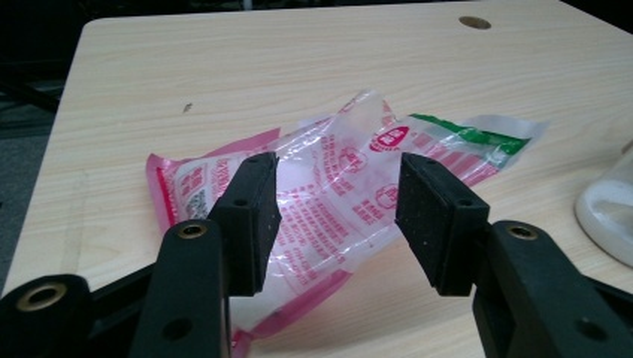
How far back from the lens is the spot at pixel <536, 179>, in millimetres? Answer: 282mm from the camera.
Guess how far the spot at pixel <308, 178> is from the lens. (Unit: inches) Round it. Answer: I'd say 8in.
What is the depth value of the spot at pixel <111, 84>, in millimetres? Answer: It's about 322mm away.
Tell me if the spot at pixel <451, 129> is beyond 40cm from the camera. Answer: No.
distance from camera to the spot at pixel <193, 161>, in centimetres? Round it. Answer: Maybe 22cm.
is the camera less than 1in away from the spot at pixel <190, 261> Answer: No.
